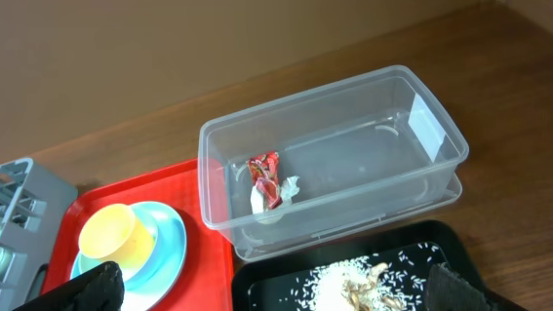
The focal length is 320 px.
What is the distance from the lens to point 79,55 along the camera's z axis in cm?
58.2

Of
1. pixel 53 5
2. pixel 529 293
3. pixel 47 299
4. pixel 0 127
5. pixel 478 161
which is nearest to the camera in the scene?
pixel 47 299

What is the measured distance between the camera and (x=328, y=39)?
2.171 ft

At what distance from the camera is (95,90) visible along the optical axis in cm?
63.8

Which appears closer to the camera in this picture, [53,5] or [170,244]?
[170,244]

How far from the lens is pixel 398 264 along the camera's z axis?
381 mm

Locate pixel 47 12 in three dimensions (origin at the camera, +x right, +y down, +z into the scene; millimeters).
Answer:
(-381, -238, 522)

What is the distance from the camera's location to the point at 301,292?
386 mm

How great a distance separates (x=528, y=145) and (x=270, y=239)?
38.3cm

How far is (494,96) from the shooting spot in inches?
20.10

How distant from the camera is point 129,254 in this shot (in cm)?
39.4

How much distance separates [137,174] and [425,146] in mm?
494

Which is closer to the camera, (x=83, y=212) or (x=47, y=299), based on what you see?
(x=47, y=299)

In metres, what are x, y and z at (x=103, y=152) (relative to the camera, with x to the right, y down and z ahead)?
(-0.359, -0.006, 0.652)

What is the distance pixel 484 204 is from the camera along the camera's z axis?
0.405 m

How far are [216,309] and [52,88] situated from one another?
0.538 meters

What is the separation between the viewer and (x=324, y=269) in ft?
1.304

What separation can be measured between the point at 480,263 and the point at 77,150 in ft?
2.453

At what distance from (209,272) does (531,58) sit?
634 mm

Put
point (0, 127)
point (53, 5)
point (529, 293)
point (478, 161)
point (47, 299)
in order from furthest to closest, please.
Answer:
point (0, 127) → point (53, 5) → point (478, 161) → point (529, 293) → point (47, 299)

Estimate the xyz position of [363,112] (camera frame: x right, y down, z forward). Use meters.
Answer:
(0.138, -0.068, 0.506)

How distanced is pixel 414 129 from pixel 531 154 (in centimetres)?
15.5

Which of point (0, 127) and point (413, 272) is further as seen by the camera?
point (0, 127)
